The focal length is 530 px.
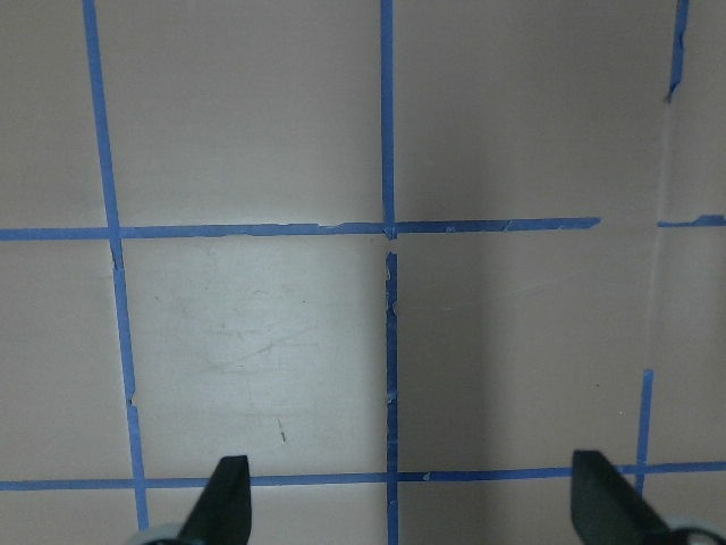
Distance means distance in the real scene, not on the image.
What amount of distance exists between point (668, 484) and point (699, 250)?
0.234m

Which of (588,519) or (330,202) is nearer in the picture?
(588,519)

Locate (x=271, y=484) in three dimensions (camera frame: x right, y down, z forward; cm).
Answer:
(-9.7, 20.5, 51.2)

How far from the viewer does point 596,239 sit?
470 millimetres

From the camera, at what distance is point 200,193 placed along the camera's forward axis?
0.454 m

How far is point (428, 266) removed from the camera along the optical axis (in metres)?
0.472

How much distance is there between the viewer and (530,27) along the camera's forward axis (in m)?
0.431

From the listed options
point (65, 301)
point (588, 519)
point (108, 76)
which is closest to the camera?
point (588, 519)

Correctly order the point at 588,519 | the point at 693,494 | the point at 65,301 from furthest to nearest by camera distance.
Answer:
the point at 693,494, the point at 65,301, the point at 588,519

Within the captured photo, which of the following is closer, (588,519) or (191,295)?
(588,519)

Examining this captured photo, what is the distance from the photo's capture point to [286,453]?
0.506 meters

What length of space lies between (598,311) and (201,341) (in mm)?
362

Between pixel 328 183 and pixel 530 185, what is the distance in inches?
6.86

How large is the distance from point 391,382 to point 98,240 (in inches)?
11.39

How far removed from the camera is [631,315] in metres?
0.485

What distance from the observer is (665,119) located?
449mm

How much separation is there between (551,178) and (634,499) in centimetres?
38.1

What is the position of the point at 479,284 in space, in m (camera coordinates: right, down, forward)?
(0.096, 0.011, 0.477)

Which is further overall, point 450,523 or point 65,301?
point 450,523

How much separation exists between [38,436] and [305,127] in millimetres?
382

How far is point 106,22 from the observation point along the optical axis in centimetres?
42.2

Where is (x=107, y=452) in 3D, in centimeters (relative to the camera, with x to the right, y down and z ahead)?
(-25.1, 17.1, 50.2)

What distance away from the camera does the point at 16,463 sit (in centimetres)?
50.2
